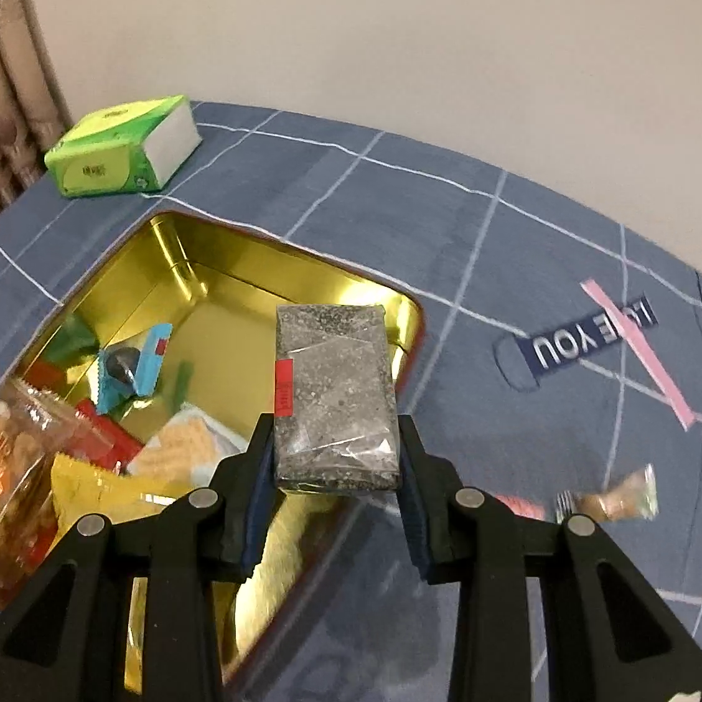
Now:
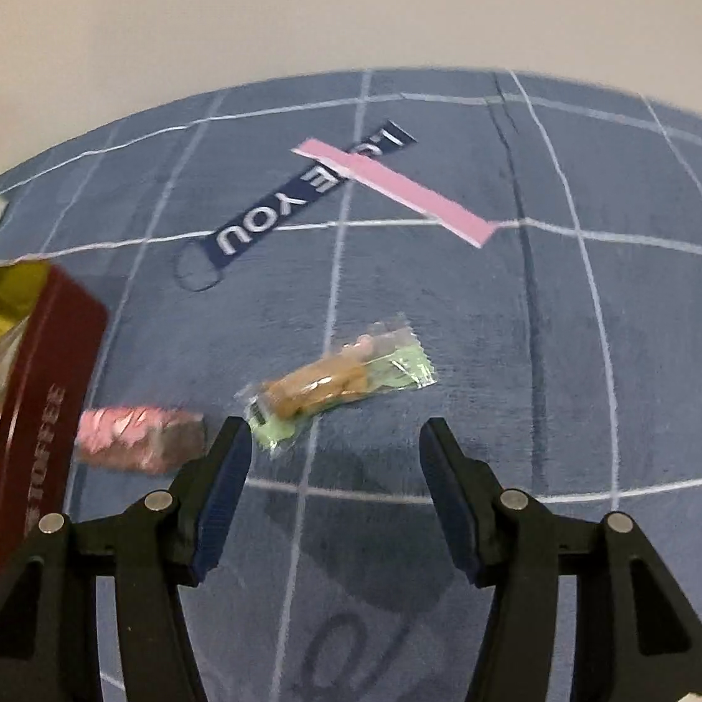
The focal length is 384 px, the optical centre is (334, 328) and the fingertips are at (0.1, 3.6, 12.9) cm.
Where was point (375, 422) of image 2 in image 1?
[625, 536]
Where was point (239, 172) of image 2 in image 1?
[538, 280]
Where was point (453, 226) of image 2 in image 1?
[676, 408]
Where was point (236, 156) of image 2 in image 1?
[534, 261]
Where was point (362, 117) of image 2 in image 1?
[626, 279]
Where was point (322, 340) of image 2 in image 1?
[605, 470]
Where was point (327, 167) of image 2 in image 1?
[609, 319]
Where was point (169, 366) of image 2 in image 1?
[491, 451]
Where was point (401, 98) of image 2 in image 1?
[647, 272]
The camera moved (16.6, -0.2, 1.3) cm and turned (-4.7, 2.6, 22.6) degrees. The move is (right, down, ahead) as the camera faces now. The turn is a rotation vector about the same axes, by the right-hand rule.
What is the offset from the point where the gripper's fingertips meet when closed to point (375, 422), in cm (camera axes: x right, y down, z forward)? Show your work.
In image 1: (625, 536)
Lens distortion: too large to triangulate
Depth by eye ≈ 14.2 cm
Right of the camera = (x - centre x) × depth / focal length = (375 - 334) × 14.2 / 384 = 1.5 cm
Down from the camera = (y - centre y) × depth / focal length = (422 - 328) × 14.2 / 384 = 3.5 cm
From the fingertips = (right, down, depth) - fingertips = (1.5, 3.5, 14.2) - (0.1, 3.6, 12.9) = (1.4, -0.1, 1.3) cm
Would the fingertips close on that exact spot? maybe
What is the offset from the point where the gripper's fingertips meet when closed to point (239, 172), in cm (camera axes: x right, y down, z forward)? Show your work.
In image 1: (538, 280)
Lens distortion: too large to triangulate
Depth by eye ≈ 22.4 cm
Right of the camera ≈ -6.0 cm
Down from the camera ≈ -9.9 cm
From the fingertips = (right, down, depth) - fingertips = (-6.0, -9.9, 22.4) - (0.1, 3.6, 12.9) = (-6.1, -13.5, 9.5) cm
Would the fingertips close on that exact spot? no
